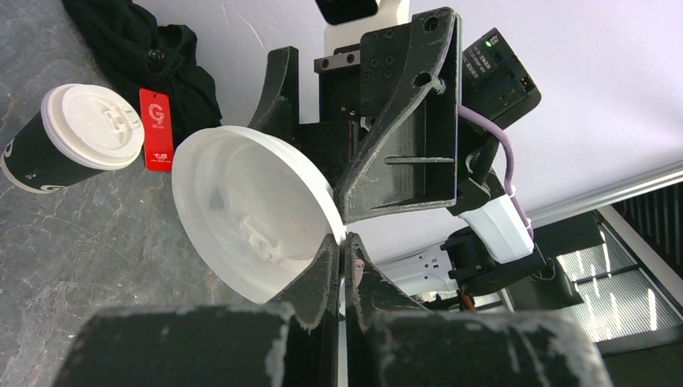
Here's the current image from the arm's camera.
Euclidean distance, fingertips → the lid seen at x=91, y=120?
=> Around 315 mm to the lid seen at x=91, y=120.
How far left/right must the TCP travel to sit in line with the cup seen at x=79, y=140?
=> Maybe 239 mm left.
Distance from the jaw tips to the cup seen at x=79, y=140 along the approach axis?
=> About 157 mm.
